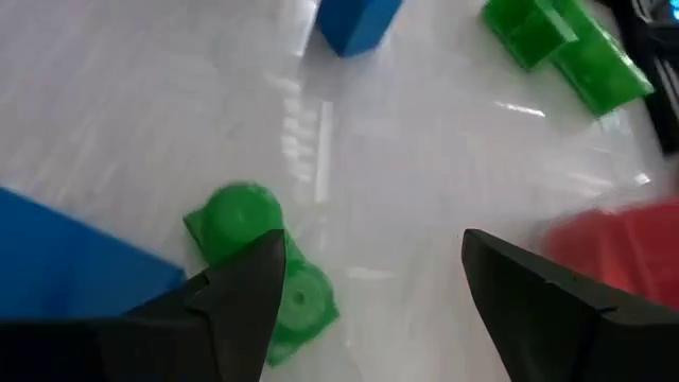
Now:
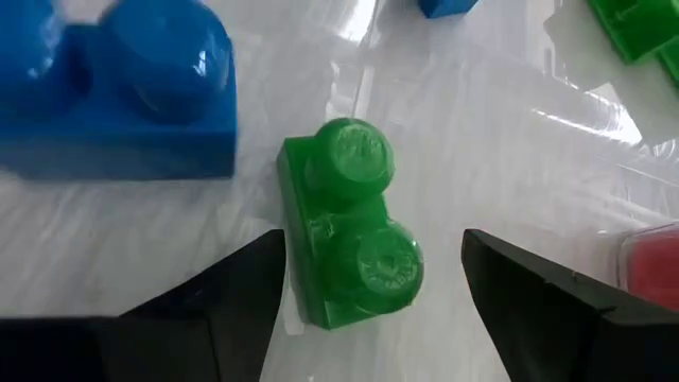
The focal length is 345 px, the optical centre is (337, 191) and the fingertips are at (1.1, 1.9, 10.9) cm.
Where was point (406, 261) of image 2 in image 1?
[318, 294]
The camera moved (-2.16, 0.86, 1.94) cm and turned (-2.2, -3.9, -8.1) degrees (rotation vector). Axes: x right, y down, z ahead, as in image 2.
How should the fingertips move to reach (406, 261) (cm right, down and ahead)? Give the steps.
Same point in image 1: (318, 294)
Lens distortion: small
With the camera's turn undone = (318, 294) rotated by (2.2, 3.9, 8.1) degrees = (328, 278)
Disparity in x = 328 - 406 = -78 px
Pixels from centre = 328 - 337 = -9 px
Depth = (focal length × move right - pixels from centre × move ahead) / disparity = (345 × (-2.16) - (-9) × 1.94) / (-78) = (-745.2 - (-17.46)) / (-78) = -727.74 / (-78) = 9.3 cm
Right of the camera = (x - centre x) × depth / focal length = (406 - 337) × 9.3 / 345 = 1.9 cm
Down from the camera = (y - centre y) × depth / focal length = (261 - 191) × 9.3 / 345 = 1.9 cm
Offset = (right, down, depth) - fingertips = (1.9, 1.9, 9.3) - (1.1, 1.9, 10.9) = (0.8, 0.0, -1.6) cm
Would closing now pinch that exact spot? yes
